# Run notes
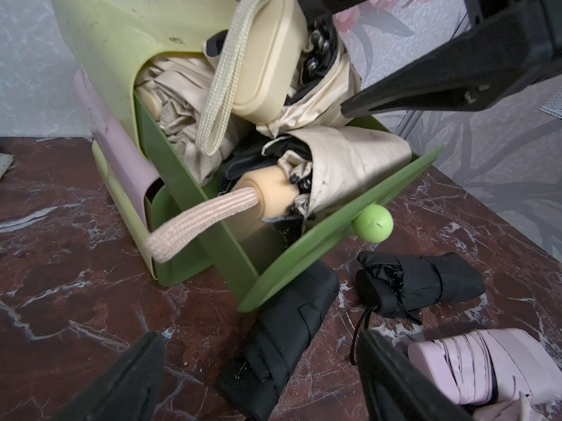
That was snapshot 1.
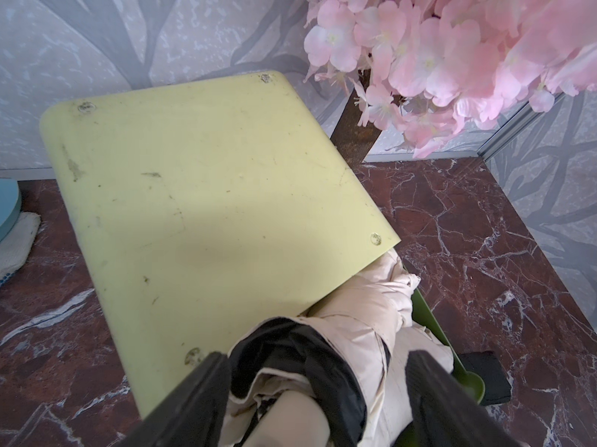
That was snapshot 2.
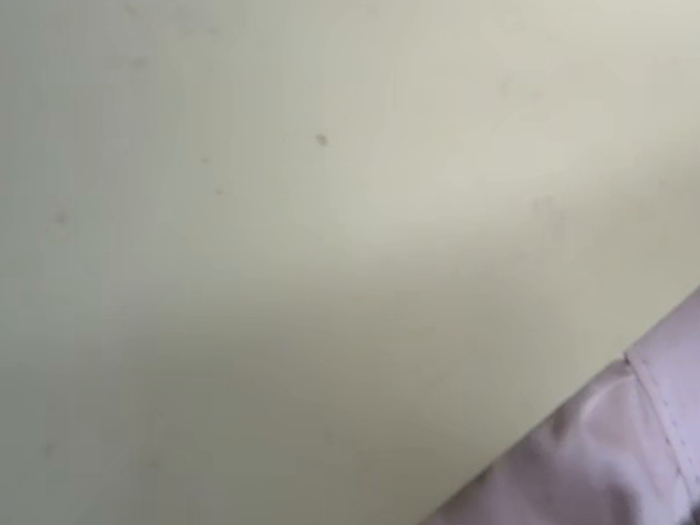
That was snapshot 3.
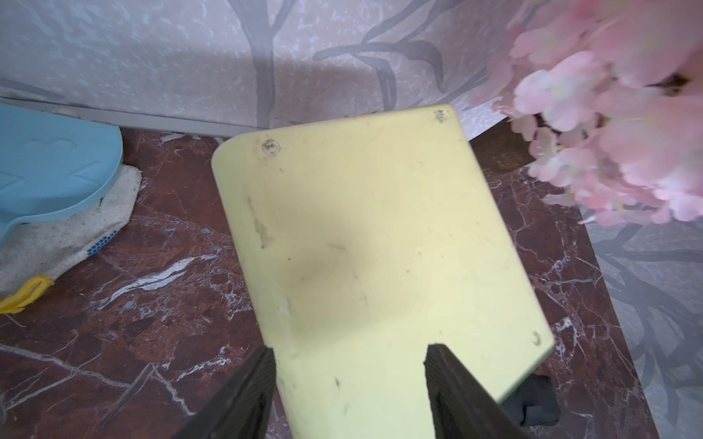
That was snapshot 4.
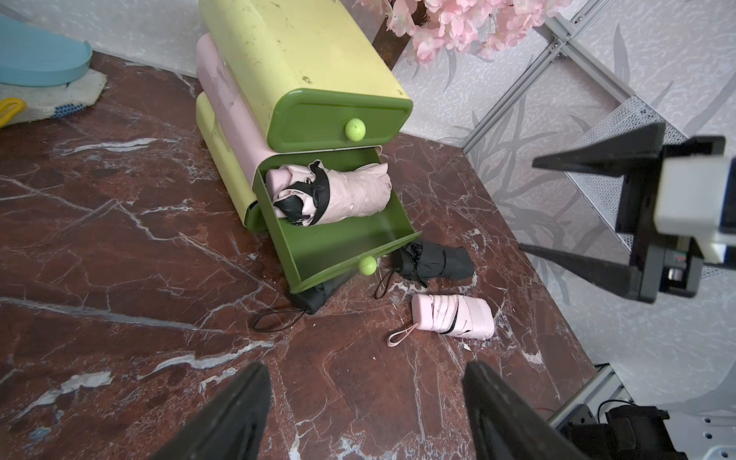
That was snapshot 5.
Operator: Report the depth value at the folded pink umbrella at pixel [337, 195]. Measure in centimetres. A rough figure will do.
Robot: 31 cm.
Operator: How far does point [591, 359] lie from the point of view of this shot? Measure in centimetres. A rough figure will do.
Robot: 69 cm.
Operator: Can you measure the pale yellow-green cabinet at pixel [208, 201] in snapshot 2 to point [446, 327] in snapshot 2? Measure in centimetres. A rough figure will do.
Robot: 43 cm.
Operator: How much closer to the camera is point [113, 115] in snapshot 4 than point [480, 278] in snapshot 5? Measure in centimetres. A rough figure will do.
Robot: 25 cm.
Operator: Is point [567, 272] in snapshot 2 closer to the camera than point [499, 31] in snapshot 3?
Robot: No.
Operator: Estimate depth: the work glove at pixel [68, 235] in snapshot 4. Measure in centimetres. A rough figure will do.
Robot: 27 cm.
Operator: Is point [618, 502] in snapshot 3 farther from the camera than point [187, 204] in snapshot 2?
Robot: No.
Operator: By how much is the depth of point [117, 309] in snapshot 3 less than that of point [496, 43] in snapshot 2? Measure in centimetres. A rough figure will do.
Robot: 4 cm.
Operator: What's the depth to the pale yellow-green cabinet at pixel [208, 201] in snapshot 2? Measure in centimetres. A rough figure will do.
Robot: 17 cm.
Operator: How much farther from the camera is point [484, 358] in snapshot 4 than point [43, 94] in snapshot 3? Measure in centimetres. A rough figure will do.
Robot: 6 cm.
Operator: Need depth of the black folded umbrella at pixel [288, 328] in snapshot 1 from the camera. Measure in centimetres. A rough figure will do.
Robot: 22 cm.
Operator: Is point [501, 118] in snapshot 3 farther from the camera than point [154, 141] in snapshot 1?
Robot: No.
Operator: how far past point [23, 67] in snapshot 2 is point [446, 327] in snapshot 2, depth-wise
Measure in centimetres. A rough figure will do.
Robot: 10 cm.
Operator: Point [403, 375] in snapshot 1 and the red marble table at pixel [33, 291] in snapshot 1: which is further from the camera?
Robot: The red marble table at pixel [33, 291] in snapshot 1.
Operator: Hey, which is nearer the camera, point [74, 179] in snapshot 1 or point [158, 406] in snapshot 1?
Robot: Point [158, 406] in snapshot 1.
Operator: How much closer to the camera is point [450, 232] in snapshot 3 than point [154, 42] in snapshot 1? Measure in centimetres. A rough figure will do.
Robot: 3 cm.
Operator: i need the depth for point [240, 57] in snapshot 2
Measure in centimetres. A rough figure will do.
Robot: 35 cm.
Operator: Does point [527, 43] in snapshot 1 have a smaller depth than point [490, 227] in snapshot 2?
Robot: Yes.
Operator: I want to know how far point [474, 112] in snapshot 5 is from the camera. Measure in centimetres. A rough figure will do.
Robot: 87 cm.
